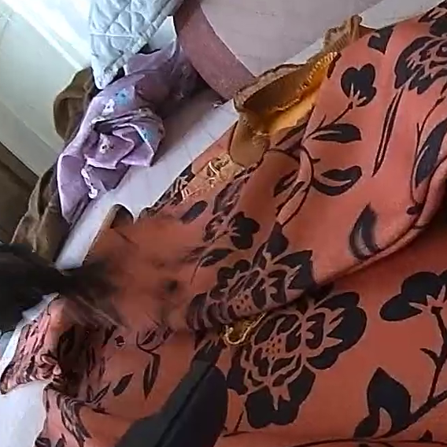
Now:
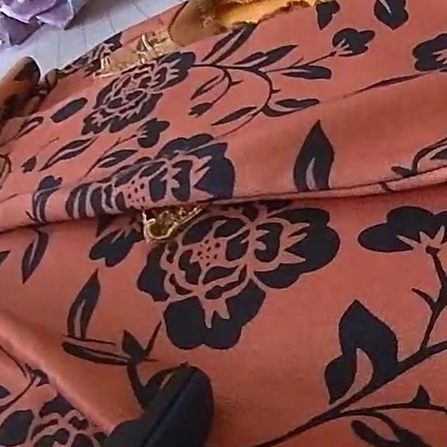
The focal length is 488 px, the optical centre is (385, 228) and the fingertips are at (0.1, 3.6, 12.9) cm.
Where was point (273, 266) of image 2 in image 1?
[319, 351]
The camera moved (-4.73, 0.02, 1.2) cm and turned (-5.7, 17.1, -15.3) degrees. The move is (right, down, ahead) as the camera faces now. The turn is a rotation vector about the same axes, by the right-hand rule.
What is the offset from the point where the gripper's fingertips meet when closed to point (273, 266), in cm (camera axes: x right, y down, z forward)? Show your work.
In image 1: (319, 351)
Lens distortion: small
With the camera's turn undone = (319, 351) rotated by (5.7, -17.1, 15.3) degrees = (137, 266)
Disparity in x = 137 - 273 = -136 px
Pixels from centre = 137 - 385 = -248 px
Depth = (focal length · move right - pixels from centre · move ahead) / disparity = (488 · (-4.73) - (-248) · 1.2) / (-136) = (-2308.24 - (-297.6)) / (-136) = -2010.64 / (-136) = 14.8 cm
Right of the camera = (x - centre x) · depth / focal length = (273 - 385) · 14.8 / 488 = -3.4 cm
Down from the camera = (y - centre y) · depth / focal length = (266 - 228) · 14.8 / 488 = 1.2 cm
Offset = (right, down, depth) - fingertips = (-3.4, 1.2, 14.8) - (0.1, 3.6, 12.9) = (-3.5, -2.4, 1.9) cm
If I closed now, would that point be between the fingertips? no
